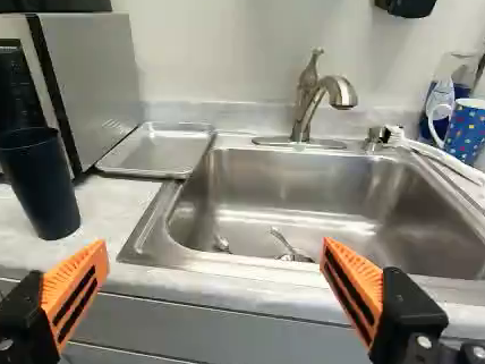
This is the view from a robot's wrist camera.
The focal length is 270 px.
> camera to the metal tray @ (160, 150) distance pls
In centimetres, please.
Close to 74.6 cm.
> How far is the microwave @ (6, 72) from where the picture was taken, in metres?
I'd estimate 0.442 m.
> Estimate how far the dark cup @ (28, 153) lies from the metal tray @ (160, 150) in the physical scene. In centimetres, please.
It comes to 40.5 cm.
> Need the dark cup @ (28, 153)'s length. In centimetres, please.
Maybe 17.7 cm.
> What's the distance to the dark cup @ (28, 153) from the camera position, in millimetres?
I'd say 358 mm.
